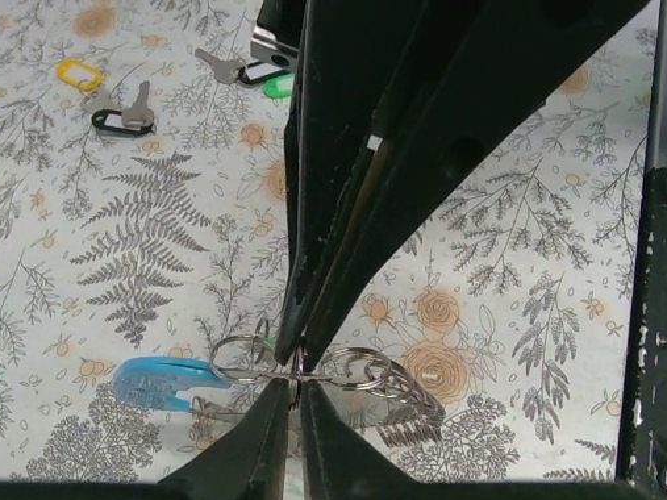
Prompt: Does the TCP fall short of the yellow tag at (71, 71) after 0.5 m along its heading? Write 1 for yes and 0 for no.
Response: 0

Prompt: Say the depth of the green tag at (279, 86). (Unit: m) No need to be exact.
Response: ~0.40 m

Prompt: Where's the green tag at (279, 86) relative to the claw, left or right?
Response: left

